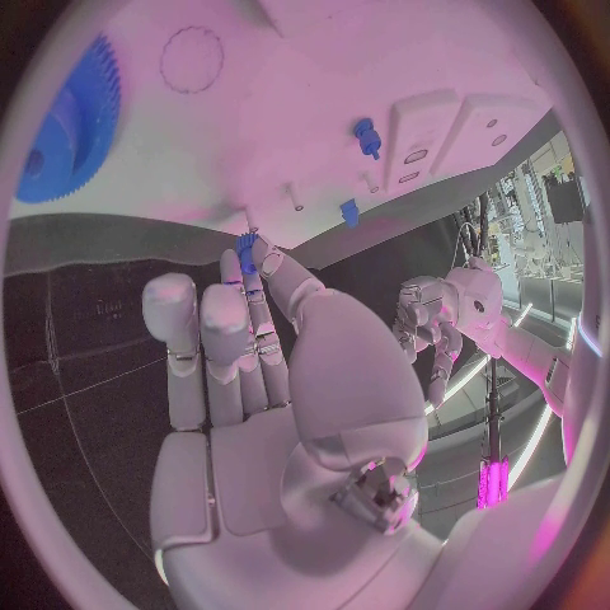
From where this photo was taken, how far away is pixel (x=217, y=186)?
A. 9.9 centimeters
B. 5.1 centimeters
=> A
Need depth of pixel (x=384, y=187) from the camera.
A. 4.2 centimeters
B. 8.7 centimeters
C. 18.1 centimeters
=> C
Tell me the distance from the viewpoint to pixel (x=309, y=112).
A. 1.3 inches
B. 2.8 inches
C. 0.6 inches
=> B
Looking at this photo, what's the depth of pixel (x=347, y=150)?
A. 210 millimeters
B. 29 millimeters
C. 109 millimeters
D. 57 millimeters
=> C
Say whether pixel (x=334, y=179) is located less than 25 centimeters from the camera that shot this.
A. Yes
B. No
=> A
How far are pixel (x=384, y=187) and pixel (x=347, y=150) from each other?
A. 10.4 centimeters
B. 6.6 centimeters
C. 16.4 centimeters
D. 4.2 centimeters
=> A
